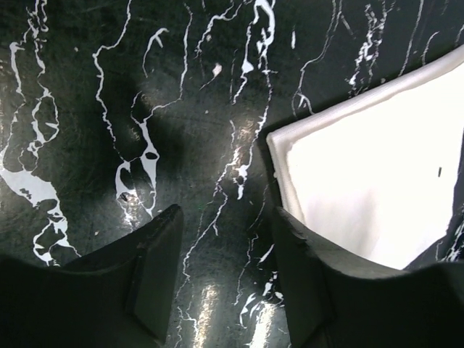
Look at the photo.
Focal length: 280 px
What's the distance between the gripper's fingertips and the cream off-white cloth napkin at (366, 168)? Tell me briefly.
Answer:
16.5 cm away.
